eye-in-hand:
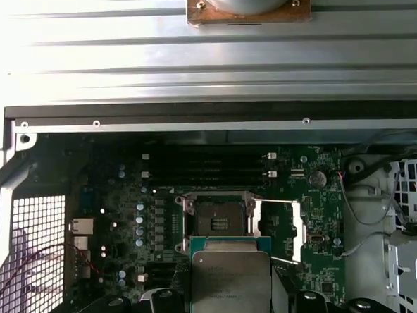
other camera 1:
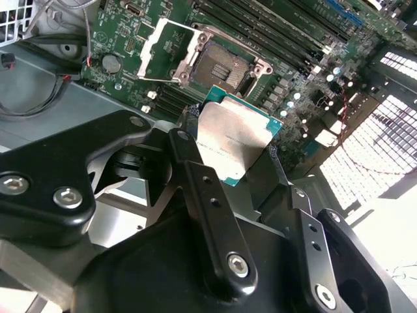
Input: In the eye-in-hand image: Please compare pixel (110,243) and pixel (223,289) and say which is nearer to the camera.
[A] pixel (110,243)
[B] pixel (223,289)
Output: [B]
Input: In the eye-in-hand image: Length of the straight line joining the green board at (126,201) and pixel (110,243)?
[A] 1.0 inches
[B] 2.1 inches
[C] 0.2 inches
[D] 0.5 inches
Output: [B]
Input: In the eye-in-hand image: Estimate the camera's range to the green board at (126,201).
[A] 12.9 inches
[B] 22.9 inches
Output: [A]
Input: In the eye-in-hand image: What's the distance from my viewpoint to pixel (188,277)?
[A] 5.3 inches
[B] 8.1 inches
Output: [A]
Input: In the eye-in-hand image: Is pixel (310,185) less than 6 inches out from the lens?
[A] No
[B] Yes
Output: [A]
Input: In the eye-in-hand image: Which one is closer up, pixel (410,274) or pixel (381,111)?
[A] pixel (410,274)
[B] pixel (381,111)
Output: [B]
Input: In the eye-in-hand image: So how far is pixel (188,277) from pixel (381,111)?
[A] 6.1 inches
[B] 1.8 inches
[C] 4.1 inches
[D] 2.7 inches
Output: [A]
